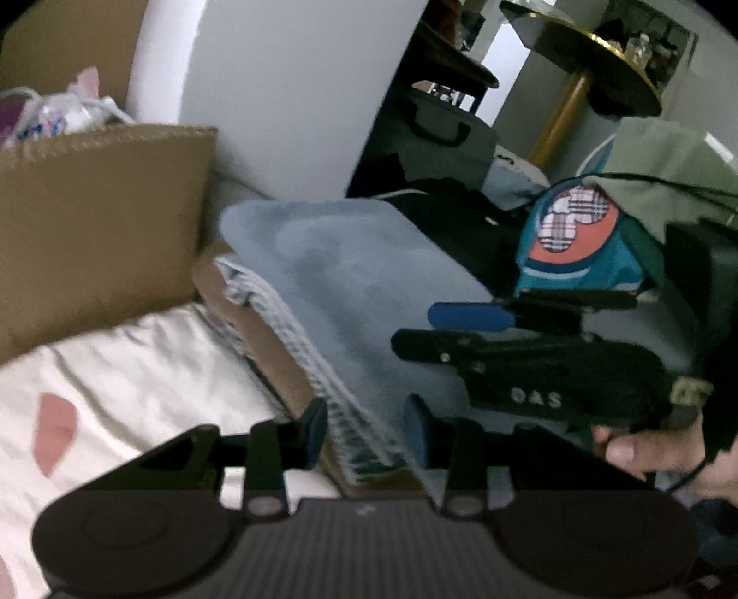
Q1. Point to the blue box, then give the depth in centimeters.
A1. I don't see a blue box.

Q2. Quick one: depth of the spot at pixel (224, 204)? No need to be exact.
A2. Its depth is about 28 cm.

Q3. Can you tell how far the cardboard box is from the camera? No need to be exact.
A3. Estimated at 19 cm.

